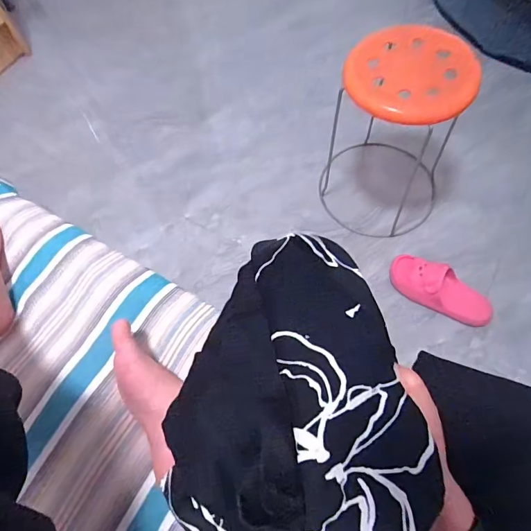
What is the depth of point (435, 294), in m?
0.972
